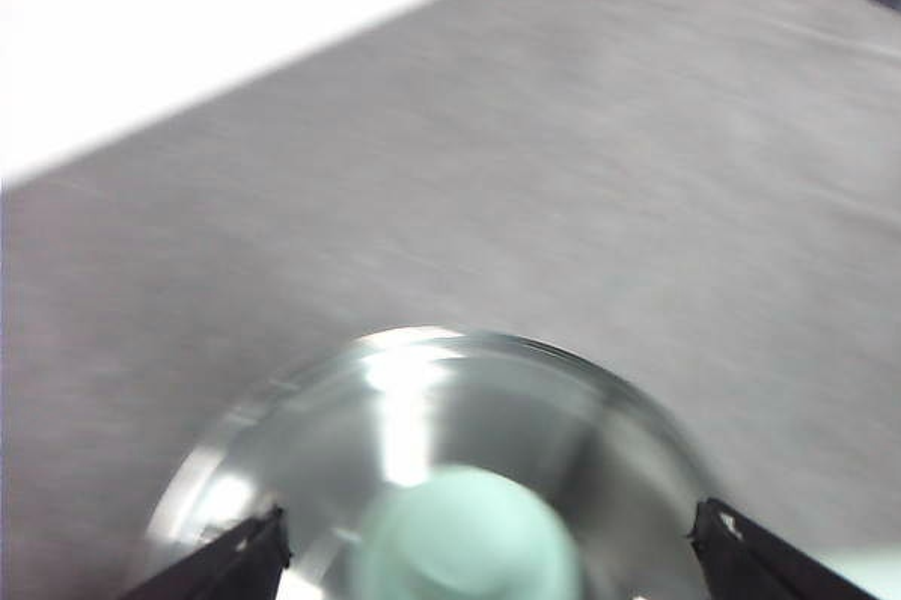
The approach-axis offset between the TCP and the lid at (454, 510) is 0.019 m.
